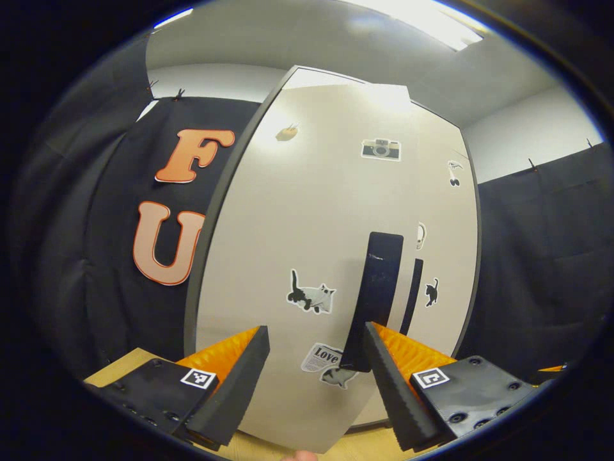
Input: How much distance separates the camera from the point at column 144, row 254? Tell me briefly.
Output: In this image, the depth of the point at column 144, row 254 is roughly 624 mm.
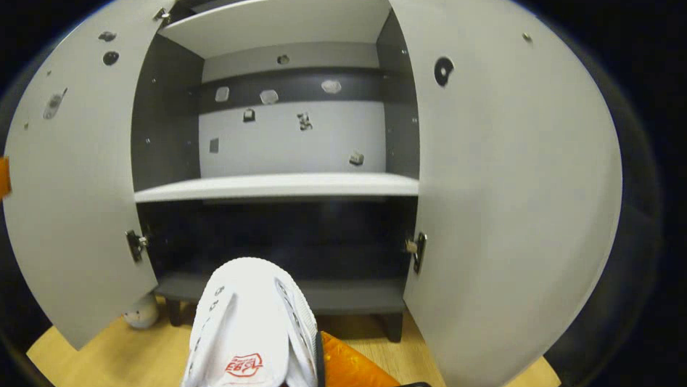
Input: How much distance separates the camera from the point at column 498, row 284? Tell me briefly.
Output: In this image, the depth of the point at column 498, row 284 is roughly 151 mm.
